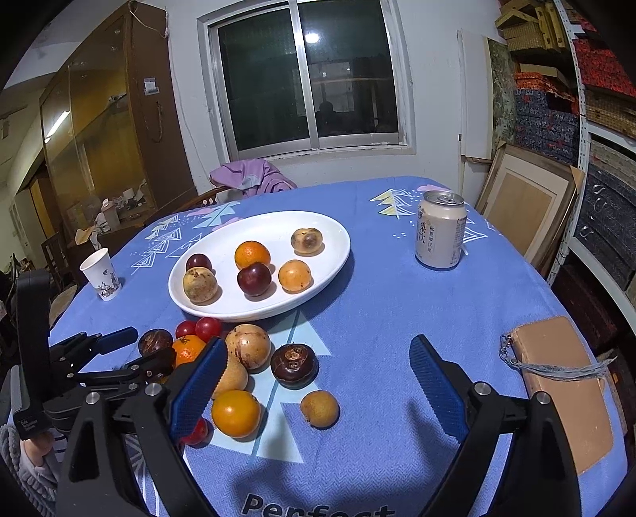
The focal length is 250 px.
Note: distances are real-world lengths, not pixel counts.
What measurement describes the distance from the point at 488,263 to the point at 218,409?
0.35 meters

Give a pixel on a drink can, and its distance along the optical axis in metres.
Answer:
(439, 235), 0.265 metres

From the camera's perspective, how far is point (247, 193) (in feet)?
3.65

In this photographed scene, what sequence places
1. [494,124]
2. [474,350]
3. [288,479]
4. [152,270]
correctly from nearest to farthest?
[288,479] → [474,350] → [152,270] → [494,124]

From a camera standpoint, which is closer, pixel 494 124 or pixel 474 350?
pixel 474 350

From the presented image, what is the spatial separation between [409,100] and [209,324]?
1.47 m

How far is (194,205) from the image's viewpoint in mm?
1114

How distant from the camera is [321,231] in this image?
1.228ft

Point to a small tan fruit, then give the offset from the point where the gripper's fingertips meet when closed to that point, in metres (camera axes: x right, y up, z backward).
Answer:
[320,409], offset (0.000, -0.060, -0.023)

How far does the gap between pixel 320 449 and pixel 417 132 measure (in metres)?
1.46

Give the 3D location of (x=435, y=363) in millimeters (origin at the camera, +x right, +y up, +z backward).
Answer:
(46, -37, -85)

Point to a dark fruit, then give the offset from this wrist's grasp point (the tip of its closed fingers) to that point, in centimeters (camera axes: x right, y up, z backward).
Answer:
[294, 364], offset (-2.2, -4.0, -6.1)

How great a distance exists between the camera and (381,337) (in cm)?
22.5

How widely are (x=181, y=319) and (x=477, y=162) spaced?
5.145ft

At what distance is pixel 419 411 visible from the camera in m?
0.16

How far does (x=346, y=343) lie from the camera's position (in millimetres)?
226

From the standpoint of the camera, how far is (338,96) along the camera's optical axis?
1168 millimetres

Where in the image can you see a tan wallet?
(565, 386)

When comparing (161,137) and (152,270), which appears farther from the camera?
(161,137)

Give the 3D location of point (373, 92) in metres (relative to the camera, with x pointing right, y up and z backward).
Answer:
(0.313, 1.050, -1.134)

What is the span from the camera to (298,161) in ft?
4.34
